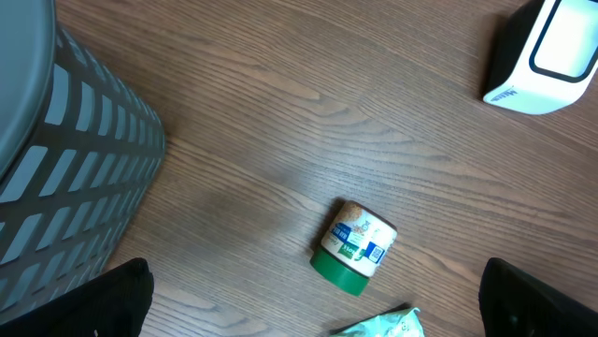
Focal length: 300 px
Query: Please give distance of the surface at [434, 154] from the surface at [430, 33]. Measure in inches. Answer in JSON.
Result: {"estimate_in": 6.2}
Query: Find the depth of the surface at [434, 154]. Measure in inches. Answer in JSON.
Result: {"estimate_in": 15.3}
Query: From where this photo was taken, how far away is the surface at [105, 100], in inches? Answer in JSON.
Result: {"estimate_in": 6.7}
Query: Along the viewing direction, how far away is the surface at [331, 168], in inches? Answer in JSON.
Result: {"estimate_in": 14.8}
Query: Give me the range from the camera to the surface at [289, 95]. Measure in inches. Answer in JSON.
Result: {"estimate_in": 14.6}
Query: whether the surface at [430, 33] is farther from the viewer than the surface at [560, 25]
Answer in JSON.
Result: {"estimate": true}
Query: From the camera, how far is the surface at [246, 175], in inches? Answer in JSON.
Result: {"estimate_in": 14.4}
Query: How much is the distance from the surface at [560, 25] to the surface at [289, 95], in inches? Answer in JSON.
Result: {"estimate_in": 11.9}
